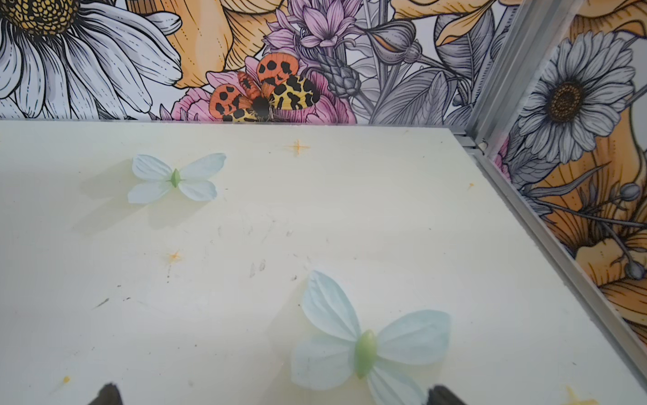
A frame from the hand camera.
(1) Would you say the spot at pixel (x=283, y=235) sits under 200 millimetres away from the camera? Return JSON.
Solution: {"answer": false}
(2) I wonder if the spot at pixel (x=619, y=12) is further away from the camera than the spot at pixel (x=553, y=315). Return JSON.
Solution: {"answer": true}
(3) depth from camera for the spot at pixel (x=578, y=115)
Use millimetres. No need to be exact. Return JSON.
Solution: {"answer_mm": 367}
(4) Estimate the camera's range to the spot at pixel (x=482, y=383). Use millimetres. No need to be exact. Return JSON.
Solution: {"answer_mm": 201}
(5) What distance is the spot at pixel (x=315, y=243) from the camera at? Use millimetres. No need to be exact. Return JSON.
Solution: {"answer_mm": 270}
